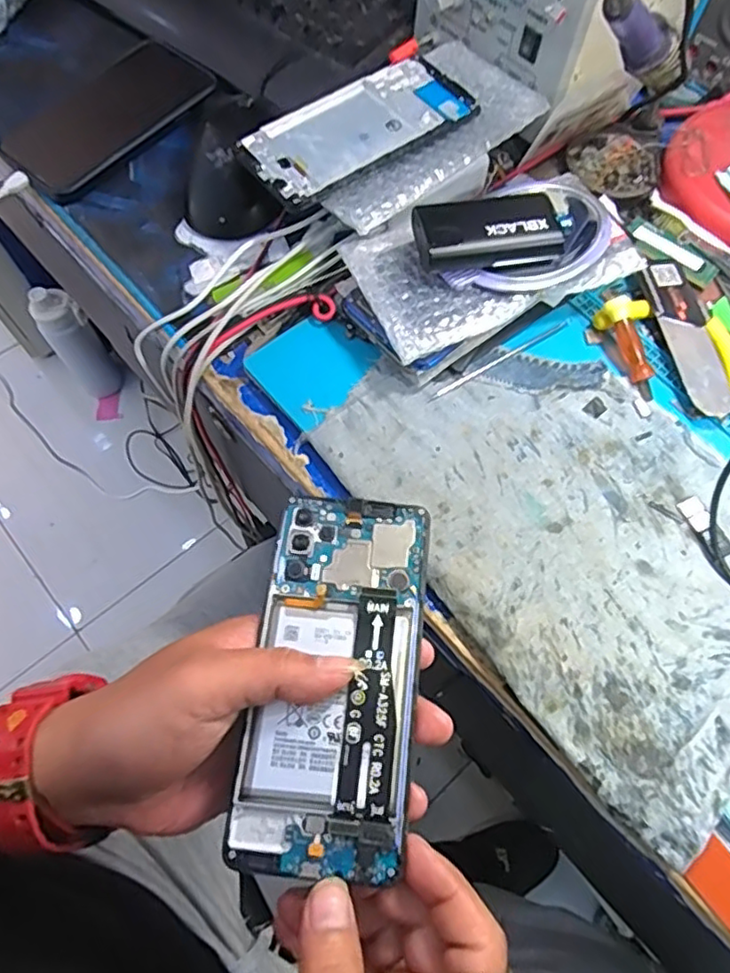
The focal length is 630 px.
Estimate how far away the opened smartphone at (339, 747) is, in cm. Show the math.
Opposite edges: (341, 500), (311, 882)
Physical span across the line of sight ≈ 16.4 cm
Apparent span = sqrt((341 - 311)^2 + (882 - 500)^2) = 383 px
Distance = focal length * physical span / apparent span = 630 * 16.4 / 383 = 27.0 cm
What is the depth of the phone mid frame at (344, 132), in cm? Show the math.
Opposite edges: (260, 178), (447, 78)
Physical span across the line of sight ≈ 13.9 cm
Apparent span = sqrt((447 - 260)^2 + (178 - 78)^2) = 212 px
Distance = focal length * physical span / apparent span = 630 * 13.9 / 212 = 41.3 cm
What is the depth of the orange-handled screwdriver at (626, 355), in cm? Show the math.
Opposite edges: (641, 299), (646, 403)
Physical span across the line of sight ≈ 6.5 cm
Apparent span = sqrt((646 - 641)^2 + (403 - 299)^2) = 104 px
Distance = focal length * physical span / apparent span = 630 * 6.5 / 104 = 39.4 cm
